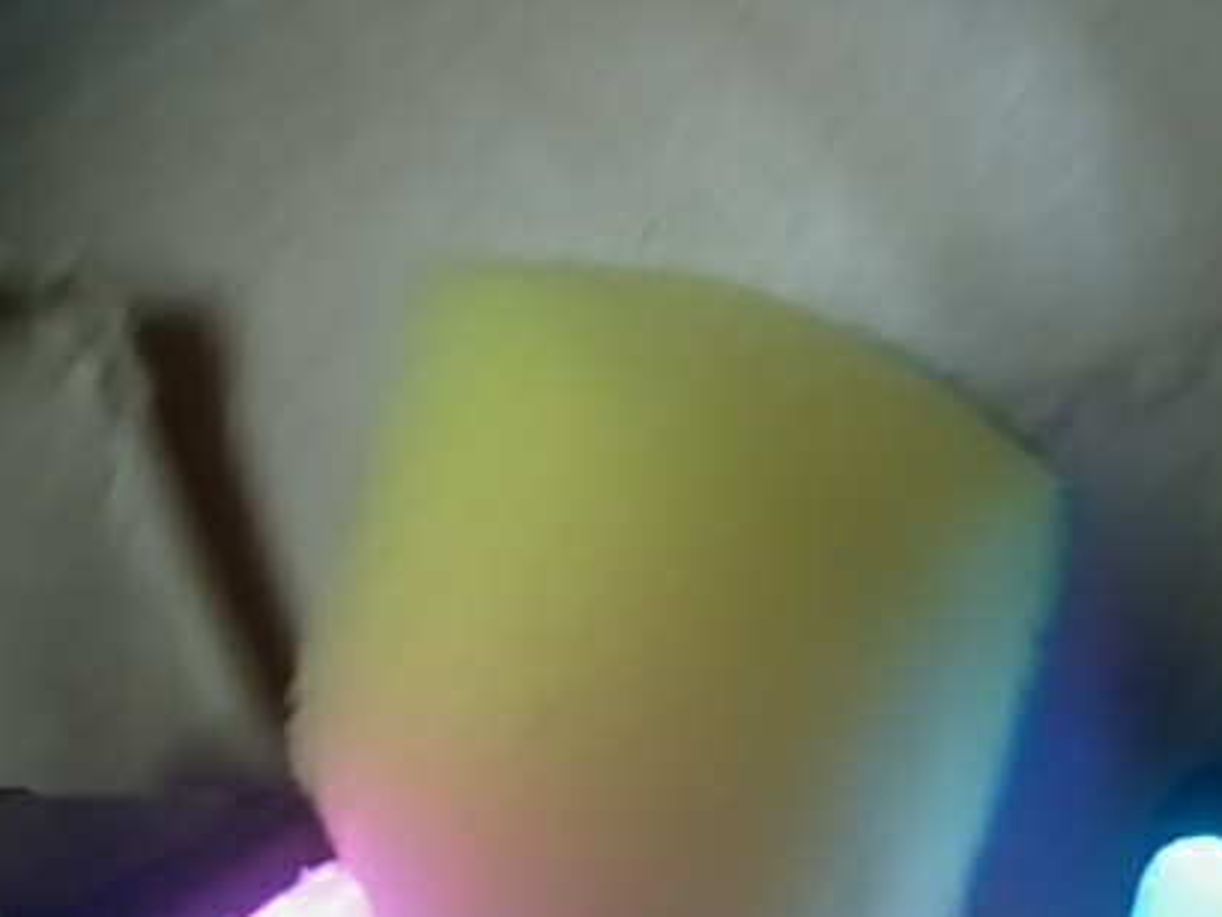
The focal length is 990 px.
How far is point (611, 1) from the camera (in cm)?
7.3
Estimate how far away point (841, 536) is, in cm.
7.1
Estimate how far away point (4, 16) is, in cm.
7.6
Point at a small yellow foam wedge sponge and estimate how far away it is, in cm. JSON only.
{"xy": [679, 796], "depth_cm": 7.2}
